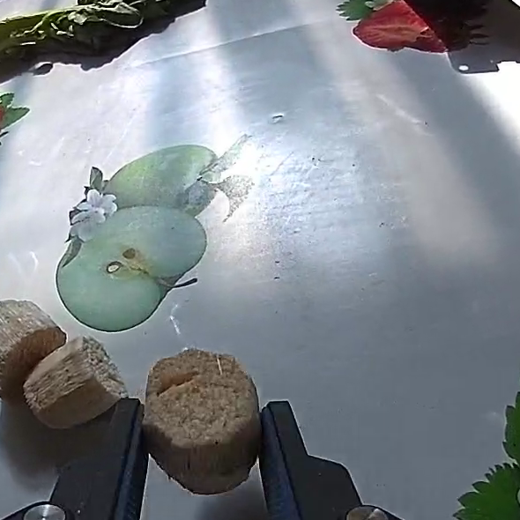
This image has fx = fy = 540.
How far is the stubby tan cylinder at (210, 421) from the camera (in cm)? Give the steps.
True size ≈ 2.4 cm
Endpoints: (143, 421), (259, 421)
Apparent size = 259 − 143 = 116 px
Distance from the camera = focal length × true size ÷ apparent size = 540 × 2.4 ÷ 116 = 11.2 cm
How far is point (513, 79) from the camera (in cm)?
19.3
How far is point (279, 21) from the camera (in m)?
0.273
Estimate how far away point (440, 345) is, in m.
0.142
